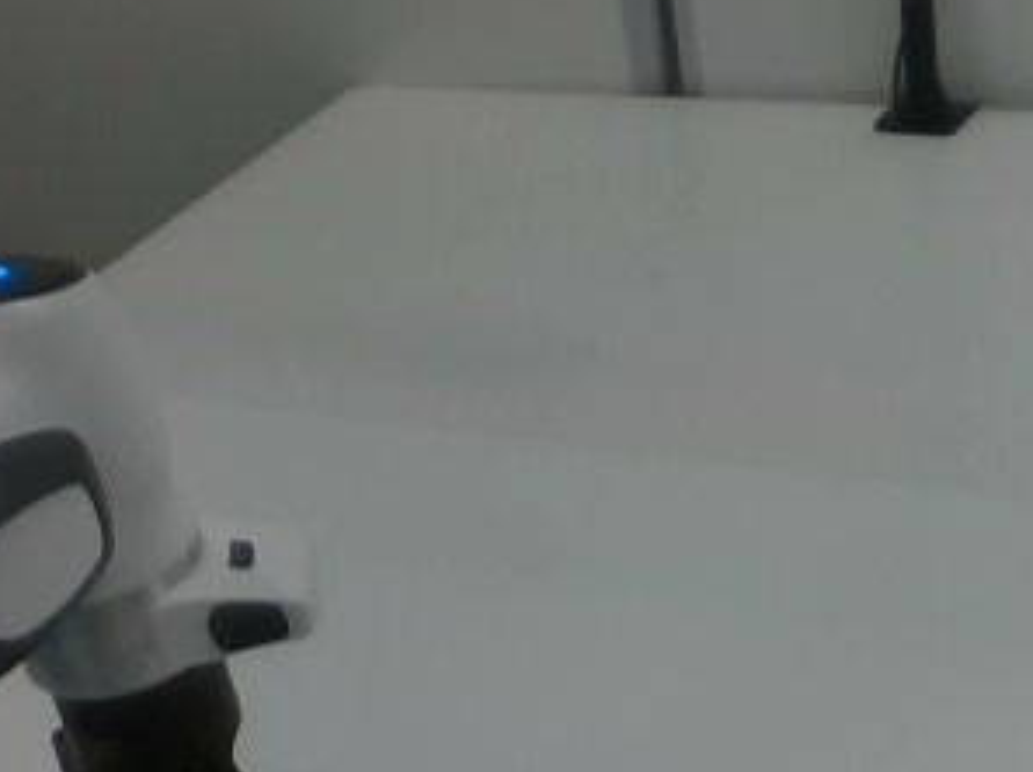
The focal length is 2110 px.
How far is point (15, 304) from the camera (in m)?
0.793
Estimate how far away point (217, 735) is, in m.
0.922
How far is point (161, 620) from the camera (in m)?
0.867
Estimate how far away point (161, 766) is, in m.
0.909
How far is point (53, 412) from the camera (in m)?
0.805
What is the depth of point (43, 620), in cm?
78.9
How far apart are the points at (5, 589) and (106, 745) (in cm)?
14.7
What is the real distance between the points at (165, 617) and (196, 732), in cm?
6.8
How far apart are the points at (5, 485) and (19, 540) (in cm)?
2.1
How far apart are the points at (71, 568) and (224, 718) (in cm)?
14.7
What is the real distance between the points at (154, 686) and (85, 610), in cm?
6.0
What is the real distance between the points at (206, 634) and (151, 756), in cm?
6.6
